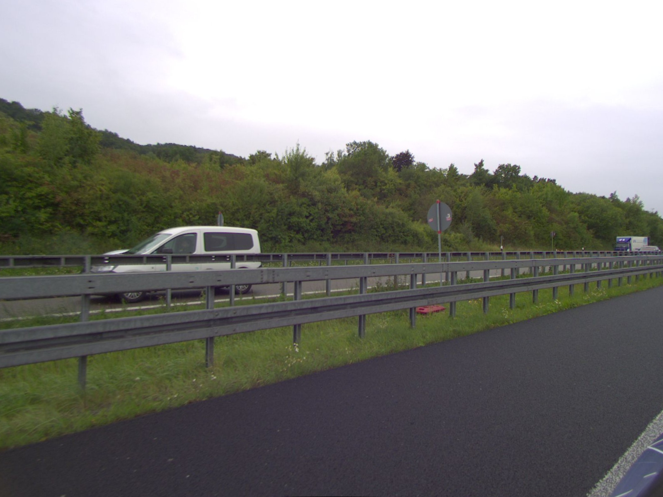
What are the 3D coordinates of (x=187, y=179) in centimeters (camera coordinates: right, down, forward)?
(-922, -425, 2628)

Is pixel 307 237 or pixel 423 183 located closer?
pixel 307 237

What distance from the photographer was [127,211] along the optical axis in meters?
19.9

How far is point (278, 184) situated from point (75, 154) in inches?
429

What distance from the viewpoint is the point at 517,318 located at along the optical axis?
336 inches

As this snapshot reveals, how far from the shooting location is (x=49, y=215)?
18289 mm

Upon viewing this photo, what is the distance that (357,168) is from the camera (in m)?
69.8

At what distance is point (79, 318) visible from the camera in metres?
6.80

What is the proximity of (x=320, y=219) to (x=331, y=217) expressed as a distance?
1.55 m

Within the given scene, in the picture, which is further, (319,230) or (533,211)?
(533,211)

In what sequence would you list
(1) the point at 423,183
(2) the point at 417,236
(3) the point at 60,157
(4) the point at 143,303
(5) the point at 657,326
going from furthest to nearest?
(1) the point at 423,183
(2) the point at 417,236
(3) the point at 60,157
(4) the point at 143,303
(5) the point at 657,326

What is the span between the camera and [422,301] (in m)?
7.07

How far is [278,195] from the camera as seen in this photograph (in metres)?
25.9

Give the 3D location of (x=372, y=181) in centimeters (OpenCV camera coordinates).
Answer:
(687, -1078, 6841)

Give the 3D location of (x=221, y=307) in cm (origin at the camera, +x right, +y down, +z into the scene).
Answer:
(-222, 115, 826)

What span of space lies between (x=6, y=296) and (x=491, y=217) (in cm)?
7123

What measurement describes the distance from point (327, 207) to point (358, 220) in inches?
119

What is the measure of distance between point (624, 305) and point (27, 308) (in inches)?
501

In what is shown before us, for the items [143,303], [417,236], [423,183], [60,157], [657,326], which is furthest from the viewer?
[423,183]

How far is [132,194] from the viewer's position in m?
20.6

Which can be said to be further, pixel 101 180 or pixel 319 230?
pixel 319 230

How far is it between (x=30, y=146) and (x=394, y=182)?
186 ft

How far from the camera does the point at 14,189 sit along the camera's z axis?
17.3 m
